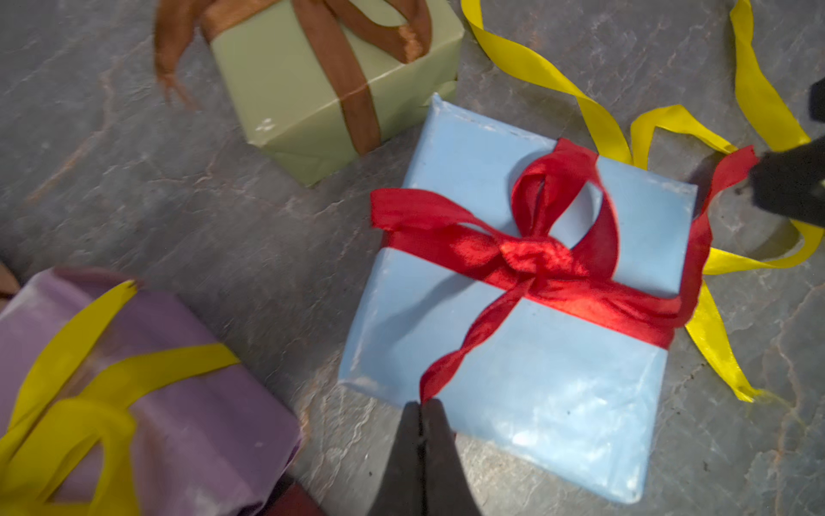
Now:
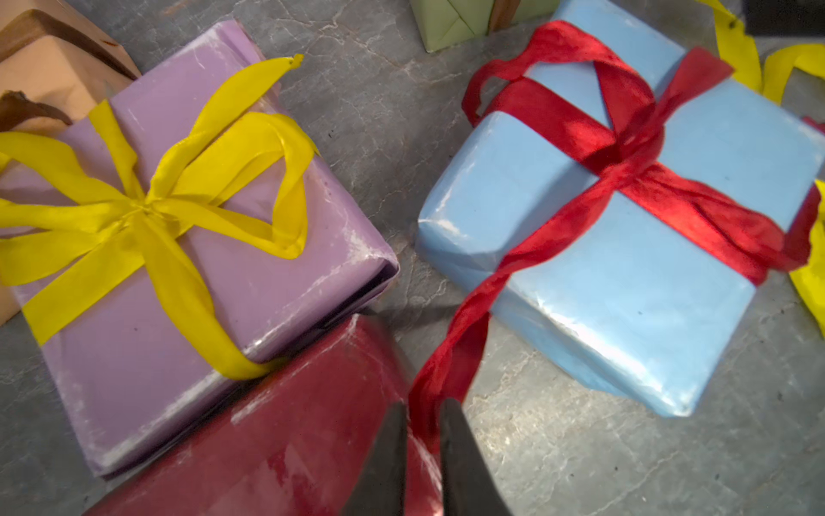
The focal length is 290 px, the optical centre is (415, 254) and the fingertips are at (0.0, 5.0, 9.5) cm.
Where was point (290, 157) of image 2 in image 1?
[107, 442]
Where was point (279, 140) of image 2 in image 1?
[96, 425]
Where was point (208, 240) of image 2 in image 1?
out of view
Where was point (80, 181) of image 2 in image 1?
out of view
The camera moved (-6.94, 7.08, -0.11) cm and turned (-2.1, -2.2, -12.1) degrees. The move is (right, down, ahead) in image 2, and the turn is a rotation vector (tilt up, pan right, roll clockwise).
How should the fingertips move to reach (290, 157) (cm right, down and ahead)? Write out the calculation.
Match in image 1: (107, 442)
Lens distortion: small, but non-square pixels can throw off triangulation
Depth by eye ≈ 11.2 cm
Right of the camera ≈ -4.9 cm
Down from the camera ≈ -3.5 cm
From the fingertips = (right, down, depth) − fingertips = (-4.9, -3.5, 11.2) − (0.0, 5.0, 9.5) = (-4.9, -8.5, 1.7) cm
Between the fingers? no
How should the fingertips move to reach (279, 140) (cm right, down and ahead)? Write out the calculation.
Match in image 1: (96, 425)
Lens distortion: small, but non-square pixels can throw off triangulation
Depth by eye ≈ 11.5 cm
Right of the camera ≈ -5.4 cm
Down from the camera ≈ -4.2 cm
From the fingertips = (right, down, depth) − fingertips = (-5.4, -4.2, 11.5) − (0.0, 5.0, 9.5) = (-5.4, -9.2, 2.0) cm
Between the fingers? no
